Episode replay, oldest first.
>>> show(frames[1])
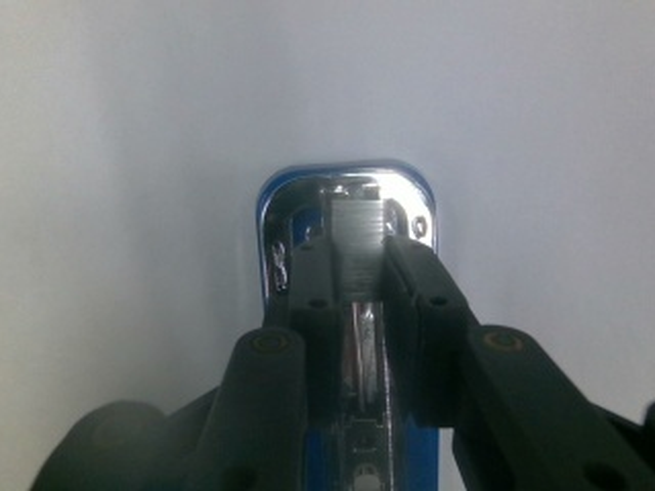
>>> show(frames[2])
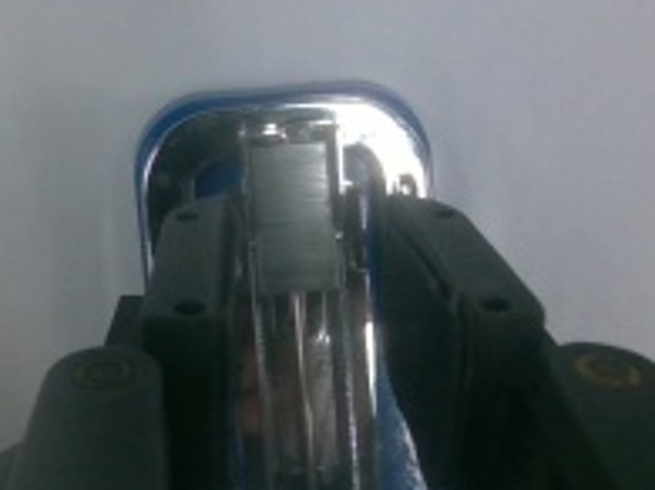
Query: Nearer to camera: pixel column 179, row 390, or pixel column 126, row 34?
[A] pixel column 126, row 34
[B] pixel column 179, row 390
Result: [B] pixel column 179, row 390
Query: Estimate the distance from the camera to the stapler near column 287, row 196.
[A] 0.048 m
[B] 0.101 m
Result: [B] 0.101 m
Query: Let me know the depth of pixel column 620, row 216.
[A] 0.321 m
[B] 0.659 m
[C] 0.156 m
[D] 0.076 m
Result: [C] 0.156 m
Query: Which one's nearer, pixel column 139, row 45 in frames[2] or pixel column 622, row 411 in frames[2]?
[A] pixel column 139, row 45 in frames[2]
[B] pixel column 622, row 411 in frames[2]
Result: [B] pixel column 622, row 411 in frames[2]
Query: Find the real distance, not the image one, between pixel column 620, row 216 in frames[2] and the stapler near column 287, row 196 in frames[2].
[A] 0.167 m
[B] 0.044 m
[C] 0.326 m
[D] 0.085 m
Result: [D] 0.085 m
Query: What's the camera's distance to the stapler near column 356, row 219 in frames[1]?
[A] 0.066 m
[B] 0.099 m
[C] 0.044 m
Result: [B] 0.099 m
